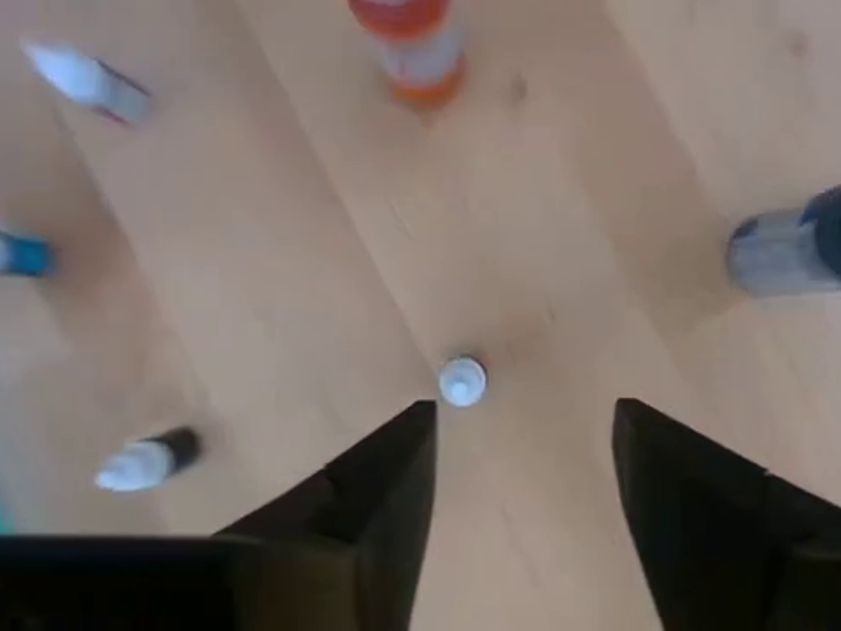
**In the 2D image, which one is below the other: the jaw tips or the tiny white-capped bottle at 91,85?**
the jaw tips

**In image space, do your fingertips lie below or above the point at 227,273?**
below

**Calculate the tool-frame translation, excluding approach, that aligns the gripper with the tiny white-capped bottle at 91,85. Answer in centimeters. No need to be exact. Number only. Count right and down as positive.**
-16, -7

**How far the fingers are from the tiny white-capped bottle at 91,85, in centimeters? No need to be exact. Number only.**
22

